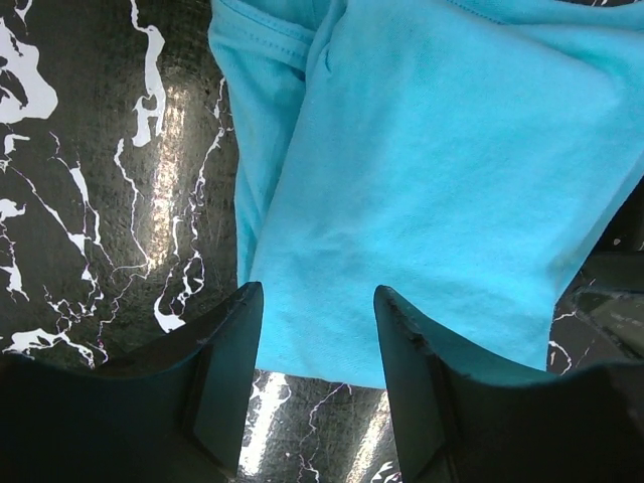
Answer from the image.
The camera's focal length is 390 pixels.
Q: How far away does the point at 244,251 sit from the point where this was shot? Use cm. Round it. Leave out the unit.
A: 20
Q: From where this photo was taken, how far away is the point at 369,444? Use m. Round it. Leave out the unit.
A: 0.28
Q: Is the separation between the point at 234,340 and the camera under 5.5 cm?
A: No.
